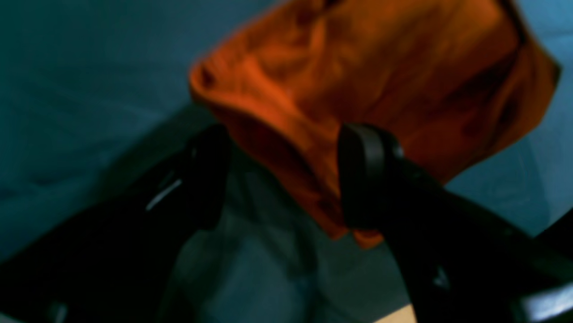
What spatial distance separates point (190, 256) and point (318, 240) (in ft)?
0.27

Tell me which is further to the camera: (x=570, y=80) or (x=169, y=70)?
(x=570, y=80)

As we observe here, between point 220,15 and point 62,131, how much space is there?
4.81 inches

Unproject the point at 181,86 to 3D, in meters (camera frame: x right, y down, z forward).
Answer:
(-0.071, -0.050, 0.157)

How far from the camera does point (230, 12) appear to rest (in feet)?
0.54

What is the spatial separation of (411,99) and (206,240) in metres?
0.16

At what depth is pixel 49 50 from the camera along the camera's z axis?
0.478 feet

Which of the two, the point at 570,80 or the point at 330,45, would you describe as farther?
the point at 570,80

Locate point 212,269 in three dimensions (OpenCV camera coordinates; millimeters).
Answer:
(-50, 68, 155)

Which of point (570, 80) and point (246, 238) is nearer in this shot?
point (246, 238)

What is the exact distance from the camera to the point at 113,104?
0.491ft

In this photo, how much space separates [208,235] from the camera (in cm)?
15.6

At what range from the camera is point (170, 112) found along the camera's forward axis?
15.5cm

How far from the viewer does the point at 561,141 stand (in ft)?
0.67

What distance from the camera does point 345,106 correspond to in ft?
0.51

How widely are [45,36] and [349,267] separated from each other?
0.804 ft

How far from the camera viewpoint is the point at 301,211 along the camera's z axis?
0.545 ft

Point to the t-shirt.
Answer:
[367,80]
